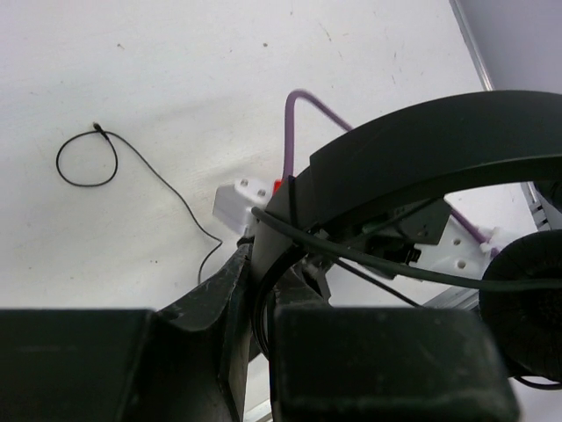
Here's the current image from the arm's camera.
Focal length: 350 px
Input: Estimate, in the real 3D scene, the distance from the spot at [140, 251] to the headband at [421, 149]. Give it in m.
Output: 0.440 metres
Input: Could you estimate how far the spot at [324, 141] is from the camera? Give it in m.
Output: 0.544 metres
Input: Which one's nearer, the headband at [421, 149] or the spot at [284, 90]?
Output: the headband at [421, 149]
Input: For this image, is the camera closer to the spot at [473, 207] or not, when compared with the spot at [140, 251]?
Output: no
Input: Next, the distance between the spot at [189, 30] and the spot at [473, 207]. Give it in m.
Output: 0.561 metres
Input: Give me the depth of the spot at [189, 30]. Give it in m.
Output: 0.492 metres
